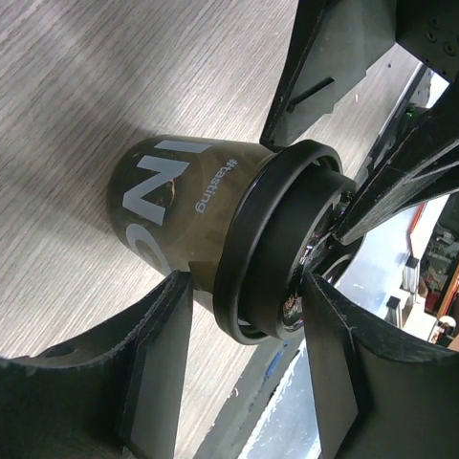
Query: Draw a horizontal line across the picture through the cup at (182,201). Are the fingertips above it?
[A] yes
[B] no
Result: B
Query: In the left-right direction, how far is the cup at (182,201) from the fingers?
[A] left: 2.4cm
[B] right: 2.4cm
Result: A
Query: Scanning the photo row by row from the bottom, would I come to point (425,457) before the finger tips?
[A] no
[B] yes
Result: B
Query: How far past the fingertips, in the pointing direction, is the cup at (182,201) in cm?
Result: 2.0cm
